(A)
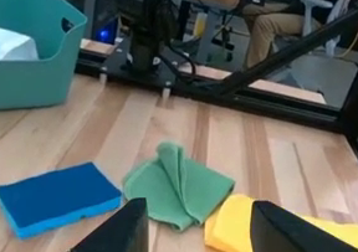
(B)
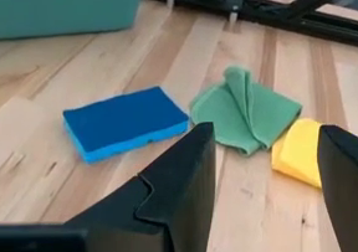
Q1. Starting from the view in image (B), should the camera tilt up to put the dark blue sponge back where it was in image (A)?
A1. Yes.

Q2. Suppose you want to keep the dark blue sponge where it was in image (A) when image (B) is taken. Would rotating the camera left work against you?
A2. Yes.

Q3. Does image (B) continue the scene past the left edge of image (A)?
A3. Yes.

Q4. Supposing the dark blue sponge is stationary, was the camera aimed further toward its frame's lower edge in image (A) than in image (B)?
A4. No.

